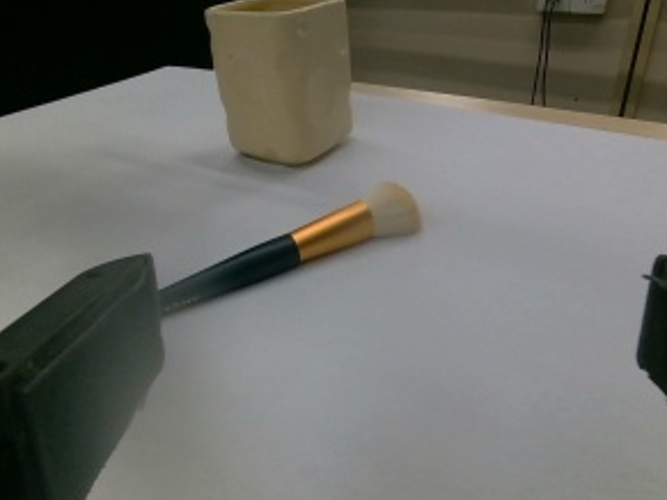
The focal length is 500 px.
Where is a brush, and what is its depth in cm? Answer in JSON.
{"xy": [383, 214], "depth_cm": 27.5}
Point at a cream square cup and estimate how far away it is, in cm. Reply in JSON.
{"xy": [278, 33], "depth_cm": 31.5}
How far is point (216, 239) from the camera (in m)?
0.294
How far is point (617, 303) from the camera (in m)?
0.226
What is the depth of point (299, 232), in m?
0.263
